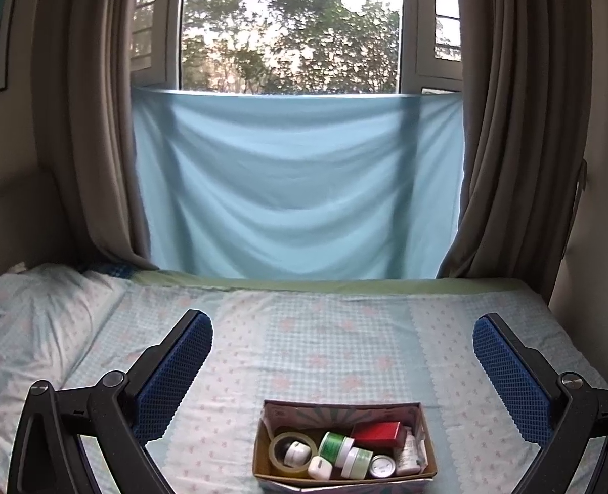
Tell me the distance between the camera and the surface at (x=373, y=109). Use a full sentence.
Answer: Measured from the camera, the surface at (x=373, y=109) is 39 inches away.
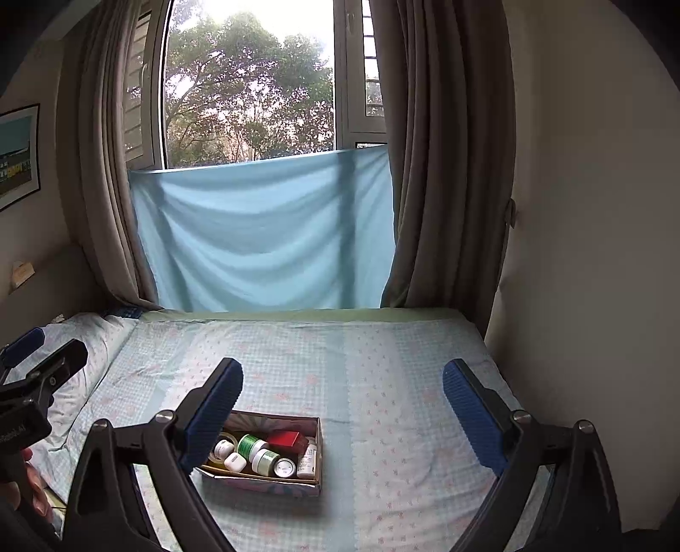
Tell me the distance between the camera and the surface at (x=181, y=387). Use a full sentence.
Answer: Measured from the camera, the surface at (x=181, y=387) is 28 inches away.
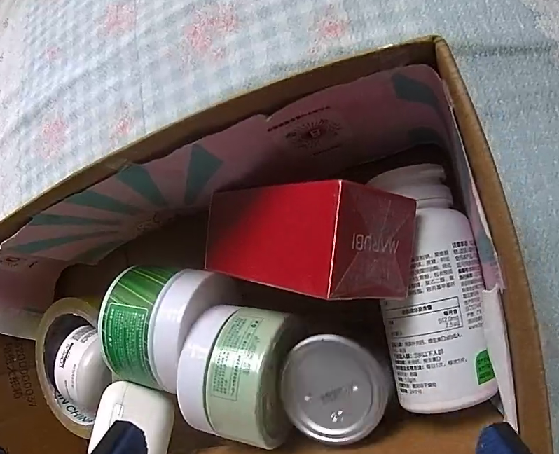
Tell me the distance between the camera and the surface at (x=29, y=287). Use a full sentence.
Answer: Measured from the camera, the surface at (x=29, y=287) is 11 inches away.
